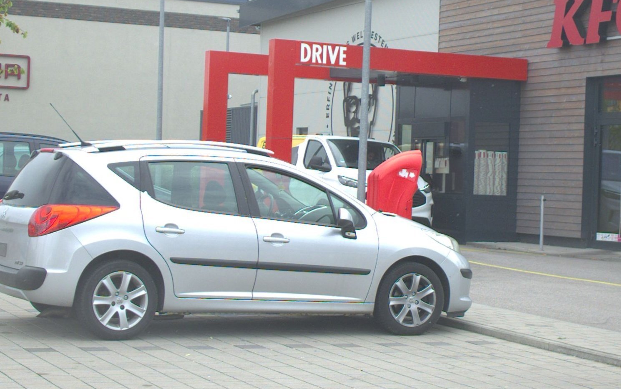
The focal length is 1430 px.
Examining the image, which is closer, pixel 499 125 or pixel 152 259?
pixel 152 259

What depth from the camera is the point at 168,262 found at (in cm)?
1084

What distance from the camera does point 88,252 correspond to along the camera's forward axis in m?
10.6

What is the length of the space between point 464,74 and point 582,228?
3484 mm

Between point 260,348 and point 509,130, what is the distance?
686 inches

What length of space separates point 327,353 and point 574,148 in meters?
15.8

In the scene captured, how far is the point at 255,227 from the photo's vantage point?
11138 mm

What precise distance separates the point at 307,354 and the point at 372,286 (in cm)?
121

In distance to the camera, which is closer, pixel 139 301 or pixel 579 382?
pixel 579 382

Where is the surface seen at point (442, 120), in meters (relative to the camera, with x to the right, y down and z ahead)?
(2.60, -1.44, 28.13)

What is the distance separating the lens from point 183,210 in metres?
10.9

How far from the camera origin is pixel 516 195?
27.3 m

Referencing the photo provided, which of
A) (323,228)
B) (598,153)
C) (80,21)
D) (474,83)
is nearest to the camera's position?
(323,228)

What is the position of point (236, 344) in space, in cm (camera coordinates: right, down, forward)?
(-57, 115, 1102)

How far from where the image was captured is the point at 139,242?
35.2 ft

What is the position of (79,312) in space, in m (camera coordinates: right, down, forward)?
(-1.78, 0.90, 10.95)

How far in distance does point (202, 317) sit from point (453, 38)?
19721mm

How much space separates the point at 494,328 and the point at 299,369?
2.83m

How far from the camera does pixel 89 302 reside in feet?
34.9

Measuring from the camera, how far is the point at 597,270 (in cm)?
2000

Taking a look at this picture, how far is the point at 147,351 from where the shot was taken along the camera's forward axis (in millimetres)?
10413

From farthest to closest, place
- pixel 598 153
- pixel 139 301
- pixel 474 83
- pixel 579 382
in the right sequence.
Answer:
pixel 474 83 > pixel 598 153 > pixel 139 301 > pixel 579 382

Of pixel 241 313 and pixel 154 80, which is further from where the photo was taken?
pixel 154 80
